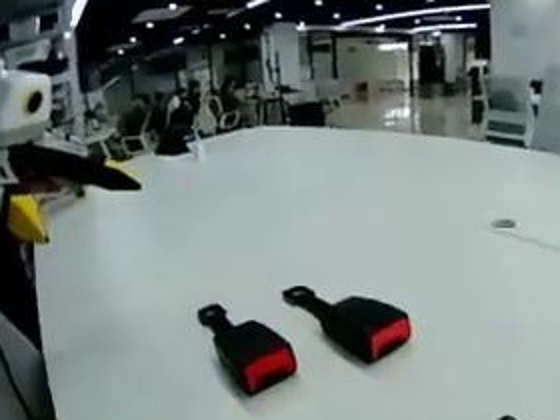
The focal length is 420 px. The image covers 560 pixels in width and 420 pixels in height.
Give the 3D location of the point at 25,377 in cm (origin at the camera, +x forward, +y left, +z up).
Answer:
(35.1, 27.2, -15.3)

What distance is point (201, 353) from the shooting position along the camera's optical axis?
371 millimetres

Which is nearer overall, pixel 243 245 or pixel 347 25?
pixel 243 245

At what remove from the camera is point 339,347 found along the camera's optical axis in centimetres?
34.6

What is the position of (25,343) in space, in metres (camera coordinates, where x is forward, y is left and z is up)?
(0.403, 0.302, -0.135)

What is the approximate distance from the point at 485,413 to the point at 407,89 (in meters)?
6.499

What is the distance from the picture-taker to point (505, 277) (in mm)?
410

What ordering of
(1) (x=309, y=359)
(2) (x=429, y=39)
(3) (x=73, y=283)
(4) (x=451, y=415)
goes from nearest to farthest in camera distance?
(4) (x=451, y=415)
(1) (x=309, y=359)
(3) (x=73, y=283)
(2) (x=429, y=39)

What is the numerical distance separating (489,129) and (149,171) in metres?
2.425

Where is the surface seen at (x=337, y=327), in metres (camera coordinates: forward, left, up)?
(0.345, -0.047, -0.099)

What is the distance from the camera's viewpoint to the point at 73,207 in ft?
3.523

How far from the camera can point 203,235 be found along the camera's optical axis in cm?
68.1

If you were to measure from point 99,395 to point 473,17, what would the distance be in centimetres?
664.2

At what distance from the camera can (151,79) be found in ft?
21.130

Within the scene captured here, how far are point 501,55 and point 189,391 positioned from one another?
217.27 inches

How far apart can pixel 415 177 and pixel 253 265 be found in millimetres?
462

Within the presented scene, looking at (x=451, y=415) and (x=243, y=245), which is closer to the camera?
(x=451, y=415)

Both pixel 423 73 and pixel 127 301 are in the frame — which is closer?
pixel 127 301

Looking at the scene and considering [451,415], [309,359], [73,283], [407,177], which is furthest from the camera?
[407,177]

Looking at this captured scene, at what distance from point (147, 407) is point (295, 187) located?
0.618 meters

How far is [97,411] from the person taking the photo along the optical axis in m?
0.307

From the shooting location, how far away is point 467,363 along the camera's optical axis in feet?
0.963

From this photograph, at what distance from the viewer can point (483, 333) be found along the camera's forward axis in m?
0.327
